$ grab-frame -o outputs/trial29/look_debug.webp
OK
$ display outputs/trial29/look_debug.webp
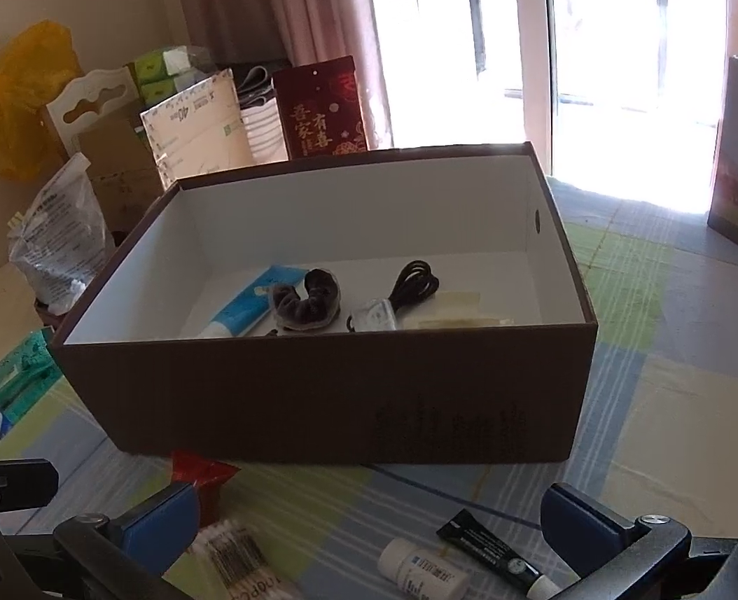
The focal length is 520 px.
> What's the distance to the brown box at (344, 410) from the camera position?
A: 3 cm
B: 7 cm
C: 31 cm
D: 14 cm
C
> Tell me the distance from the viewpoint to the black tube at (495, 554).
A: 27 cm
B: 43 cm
A
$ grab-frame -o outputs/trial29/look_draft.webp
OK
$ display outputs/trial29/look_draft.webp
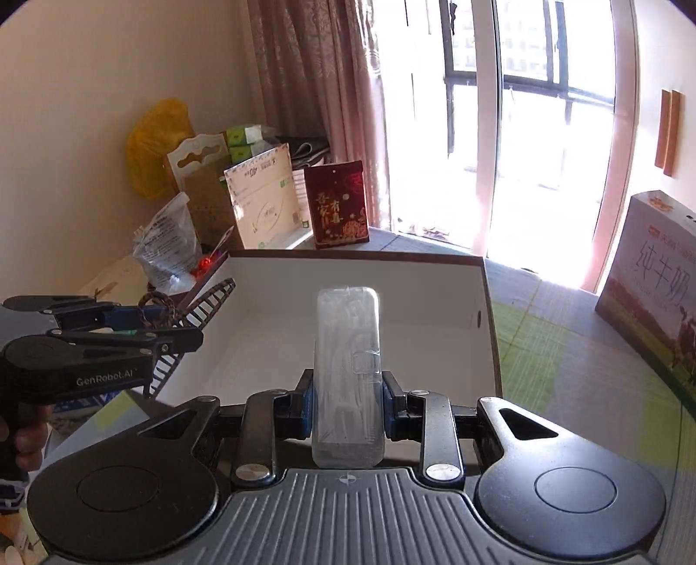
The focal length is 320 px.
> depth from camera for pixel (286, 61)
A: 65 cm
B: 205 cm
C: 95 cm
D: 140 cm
D
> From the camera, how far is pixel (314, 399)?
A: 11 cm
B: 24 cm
A
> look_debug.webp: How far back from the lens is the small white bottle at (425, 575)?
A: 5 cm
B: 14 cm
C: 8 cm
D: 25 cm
D
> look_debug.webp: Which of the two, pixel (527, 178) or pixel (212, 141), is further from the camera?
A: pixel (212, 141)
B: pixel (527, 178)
A
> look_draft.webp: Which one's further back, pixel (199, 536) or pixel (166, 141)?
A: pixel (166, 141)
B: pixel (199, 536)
A
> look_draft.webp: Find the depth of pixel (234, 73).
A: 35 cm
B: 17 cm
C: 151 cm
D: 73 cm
C
